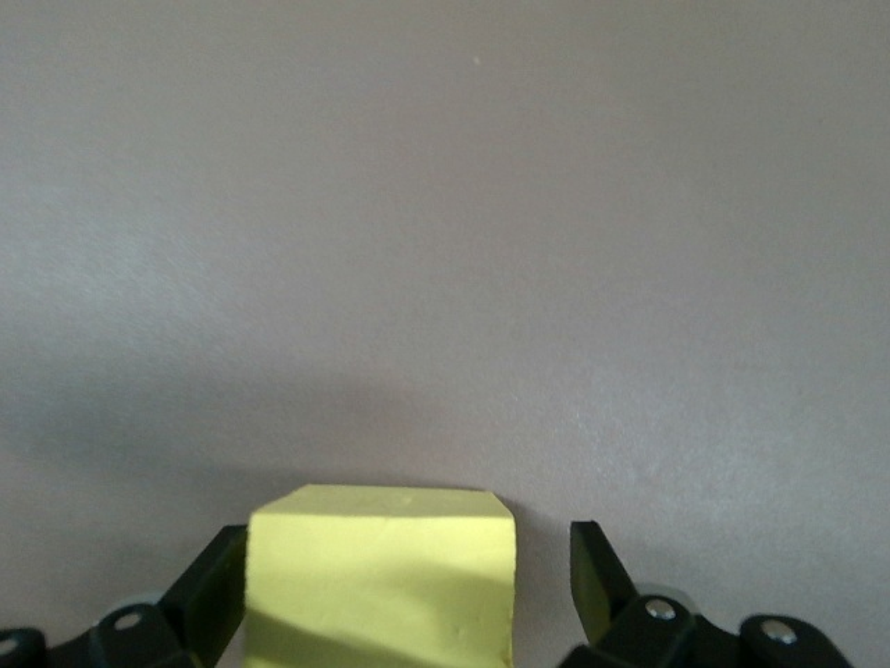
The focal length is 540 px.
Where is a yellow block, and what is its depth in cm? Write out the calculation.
Pixel: (369, 576)
Opposite edges: (248, 576), (513, 576)
Size in the image = 513 - 248 = 265 px
True size ≈ 6.3 cm
Depth = focal length · true size / size in the image = 540 · 6.3 / 265 = 12.8 cm
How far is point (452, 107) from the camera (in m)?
0.208
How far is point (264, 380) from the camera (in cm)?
19.0
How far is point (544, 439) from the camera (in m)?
0.188
